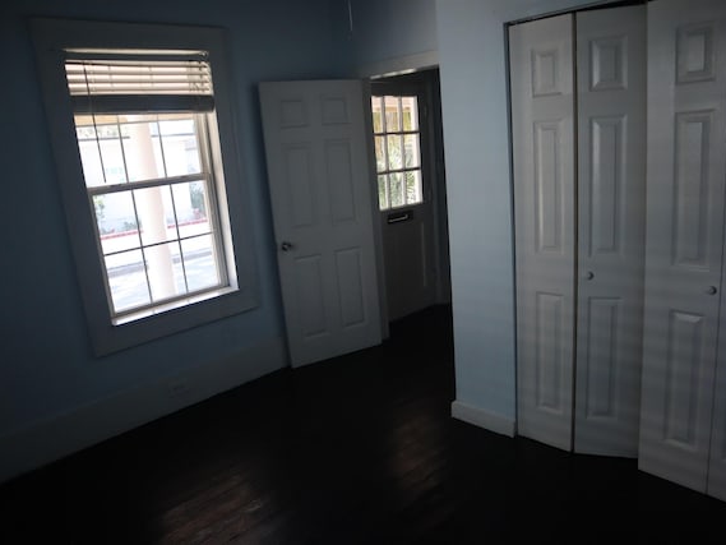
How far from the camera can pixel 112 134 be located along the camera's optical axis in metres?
3.40

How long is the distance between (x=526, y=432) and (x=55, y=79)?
10.3 ft

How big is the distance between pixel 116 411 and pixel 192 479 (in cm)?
83

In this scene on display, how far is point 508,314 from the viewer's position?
302cm

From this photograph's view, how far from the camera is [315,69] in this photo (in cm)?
432

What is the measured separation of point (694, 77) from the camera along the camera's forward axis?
7.30 feet

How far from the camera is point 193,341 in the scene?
3837 mm

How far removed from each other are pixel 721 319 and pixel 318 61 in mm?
3200

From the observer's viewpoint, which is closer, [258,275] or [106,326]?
[106,326]

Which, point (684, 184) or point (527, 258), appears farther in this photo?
point (527, 258)

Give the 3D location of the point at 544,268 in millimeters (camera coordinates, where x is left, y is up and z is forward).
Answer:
(-887, 19, 2839)

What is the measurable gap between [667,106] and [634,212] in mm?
458

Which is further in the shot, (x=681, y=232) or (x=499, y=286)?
(x=499, y=286)

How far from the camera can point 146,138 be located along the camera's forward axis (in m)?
3.55

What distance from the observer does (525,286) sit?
293 centimetres

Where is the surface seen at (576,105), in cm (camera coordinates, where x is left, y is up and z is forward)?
(-95, 74, 257)

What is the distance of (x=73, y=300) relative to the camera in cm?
328

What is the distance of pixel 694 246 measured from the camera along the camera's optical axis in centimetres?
236

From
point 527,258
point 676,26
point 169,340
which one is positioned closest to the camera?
point 676,26

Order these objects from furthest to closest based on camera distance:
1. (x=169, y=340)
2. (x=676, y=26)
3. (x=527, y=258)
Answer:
(x=169, y=340), (x=527, y=258), (x=676, y=26)

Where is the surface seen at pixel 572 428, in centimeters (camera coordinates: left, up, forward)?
(-104, -78, 289)

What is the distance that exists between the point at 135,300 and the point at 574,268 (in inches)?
102

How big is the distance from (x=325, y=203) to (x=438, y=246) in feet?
5.10
